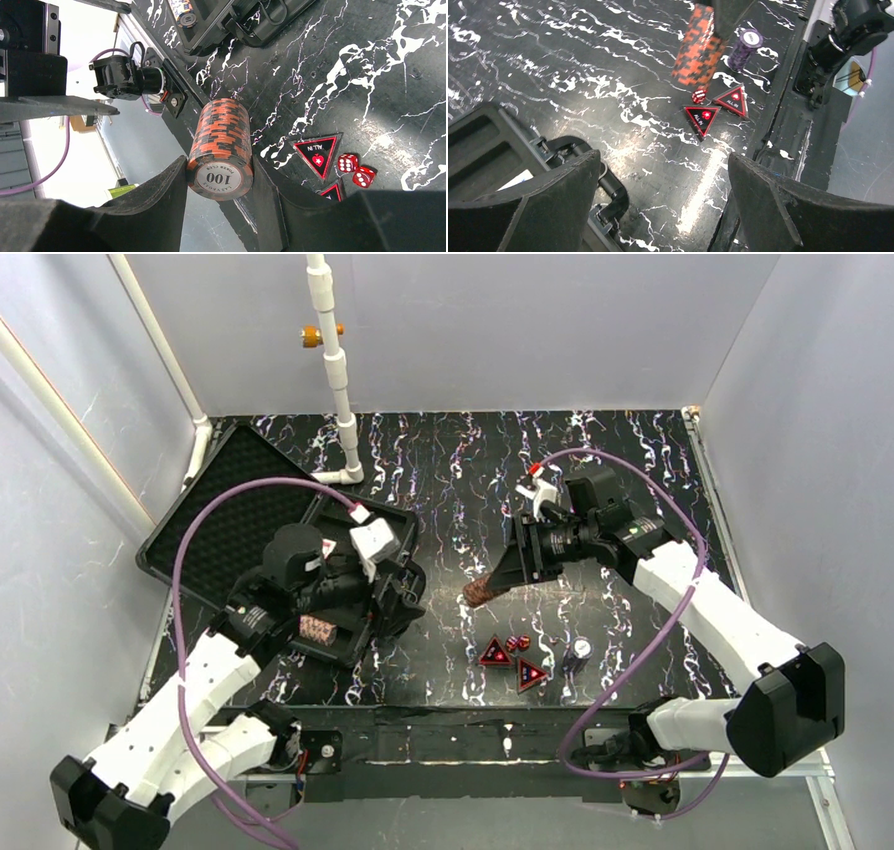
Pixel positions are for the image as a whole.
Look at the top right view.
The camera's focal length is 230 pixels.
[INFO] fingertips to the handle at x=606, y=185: 20 centimeters.
